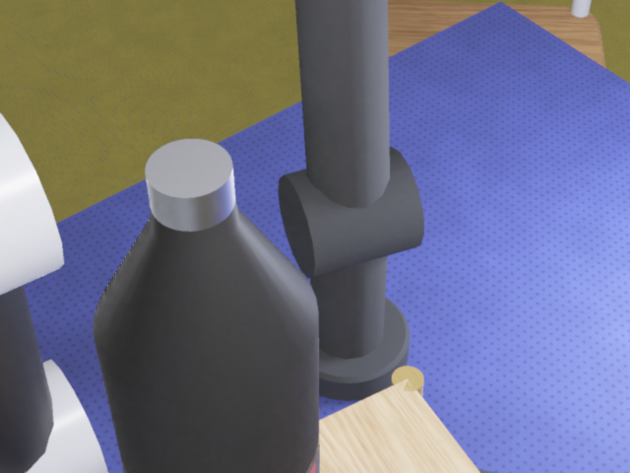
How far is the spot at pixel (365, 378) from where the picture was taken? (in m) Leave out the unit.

1.05

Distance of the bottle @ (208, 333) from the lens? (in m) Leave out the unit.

0.41

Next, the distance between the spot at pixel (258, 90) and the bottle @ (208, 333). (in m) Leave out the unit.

2.07

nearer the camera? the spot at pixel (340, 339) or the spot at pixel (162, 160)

spot at pixel (162, 160)

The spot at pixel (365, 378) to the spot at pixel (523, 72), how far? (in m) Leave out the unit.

0.53

